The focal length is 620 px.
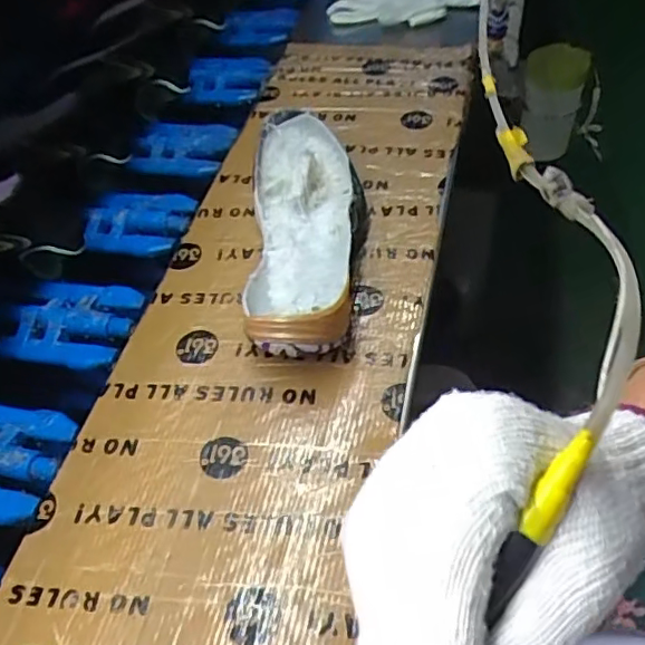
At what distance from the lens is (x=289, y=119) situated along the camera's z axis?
1.886ft

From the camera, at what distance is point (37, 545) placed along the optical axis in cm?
40.9

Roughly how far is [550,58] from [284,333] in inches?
22.37

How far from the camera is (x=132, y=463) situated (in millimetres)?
440

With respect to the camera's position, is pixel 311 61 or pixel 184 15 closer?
pixel 311 61

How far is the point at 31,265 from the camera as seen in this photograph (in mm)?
631

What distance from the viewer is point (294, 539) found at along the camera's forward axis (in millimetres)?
396

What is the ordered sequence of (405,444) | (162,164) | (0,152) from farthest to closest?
(162,164) > (0,152) > (405,444)

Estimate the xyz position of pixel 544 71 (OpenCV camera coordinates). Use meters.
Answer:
(0.274, -0.310, 0.770)

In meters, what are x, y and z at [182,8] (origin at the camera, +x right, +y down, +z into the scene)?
(-0.185, -0.416, 0.825)

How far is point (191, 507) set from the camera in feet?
1.364

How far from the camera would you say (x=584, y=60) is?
743mm

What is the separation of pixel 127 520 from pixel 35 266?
1.084 feet

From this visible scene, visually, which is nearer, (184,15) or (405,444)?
(405,444)

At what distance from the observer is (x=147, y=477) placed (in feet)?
1.416

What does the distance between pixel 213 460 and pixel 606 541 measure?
292 millimetres

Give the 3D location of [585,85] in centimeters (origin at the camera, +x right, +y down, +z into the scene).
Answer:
(31.9, -28.8, 75.6)

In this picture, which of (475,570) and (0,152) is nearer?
(475,570)

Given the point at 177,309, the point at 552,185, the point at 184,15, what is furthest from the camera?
the point at 184,15

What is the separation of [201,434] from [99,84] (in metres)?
0.533

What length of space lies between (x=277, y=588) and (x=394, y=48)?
61.8 centimetres

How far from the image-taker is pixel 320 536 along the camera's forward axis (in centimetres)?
39.5

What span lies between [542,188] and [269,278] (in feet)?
0.703
